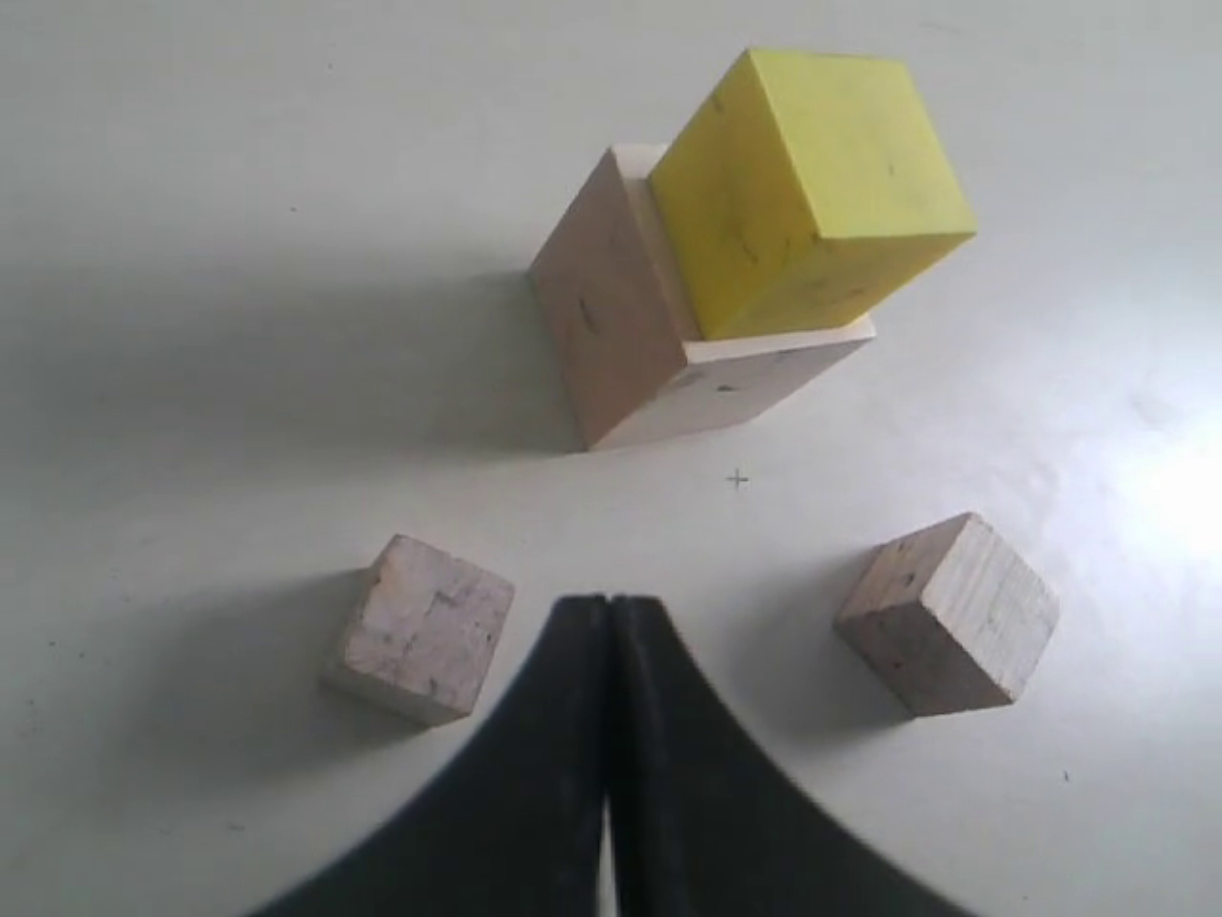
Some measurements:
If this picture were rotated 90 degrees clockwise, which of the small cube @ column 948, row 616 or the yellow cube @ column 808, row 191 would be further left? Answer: The small cube
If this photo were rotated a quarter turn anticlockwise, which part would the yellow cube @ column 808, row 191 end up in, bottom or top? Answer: Top
